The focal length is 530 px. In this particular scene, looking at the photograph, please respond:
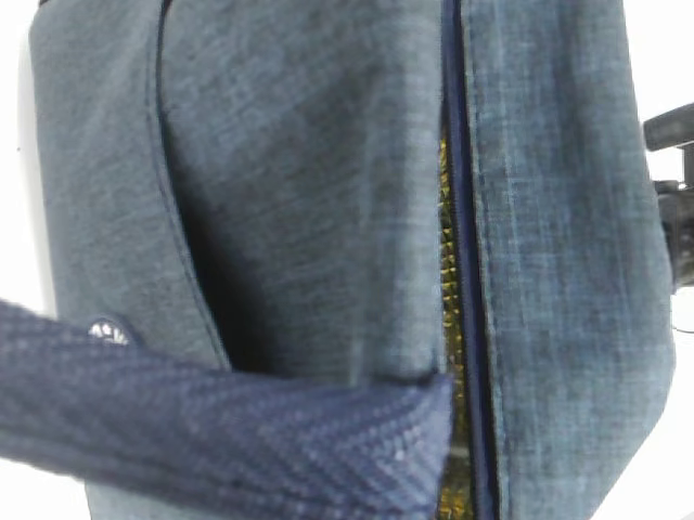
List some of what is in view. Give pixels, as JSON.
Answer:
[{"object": "handle strap", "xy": [218, 434]}, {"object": "yellowish strip", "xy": [450, 326]}]

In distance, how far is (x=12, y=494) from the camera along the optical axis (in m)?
0.280
